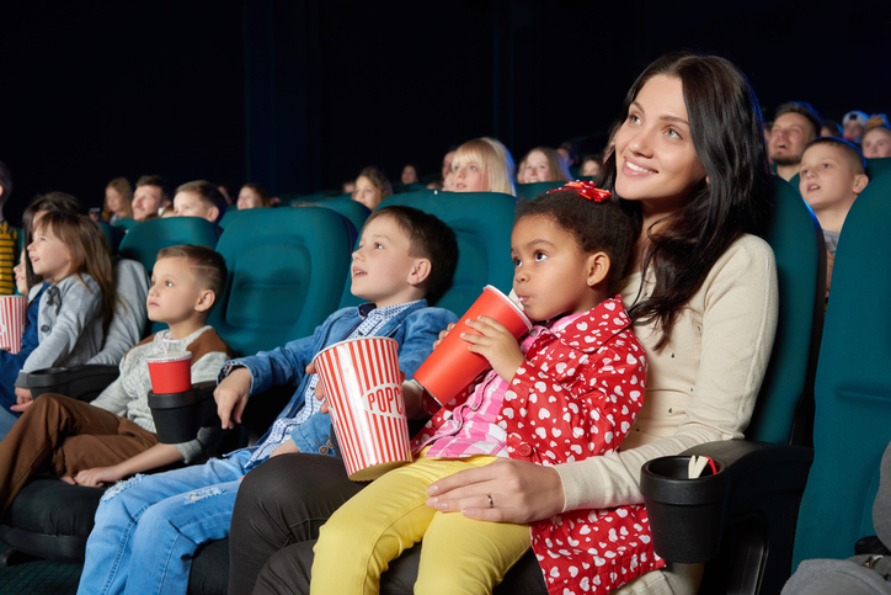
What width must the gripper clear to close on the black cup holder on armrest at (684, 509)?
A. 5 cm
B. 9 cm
B
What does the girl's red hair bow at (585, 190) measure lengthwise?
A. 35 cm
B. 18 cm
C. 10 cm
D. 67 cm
C
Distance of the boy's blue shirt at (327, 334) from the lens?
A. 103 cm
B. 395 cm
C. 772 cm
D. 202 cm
D
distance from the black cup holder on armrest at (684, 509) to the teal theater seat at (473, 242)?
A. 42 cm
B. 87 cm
B
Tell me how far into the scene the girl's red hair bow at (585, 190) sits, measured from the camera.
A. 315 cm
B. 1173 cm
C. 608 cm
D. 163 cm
D
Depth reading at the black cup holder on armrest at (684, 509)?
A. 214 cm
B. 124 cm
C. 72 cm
B
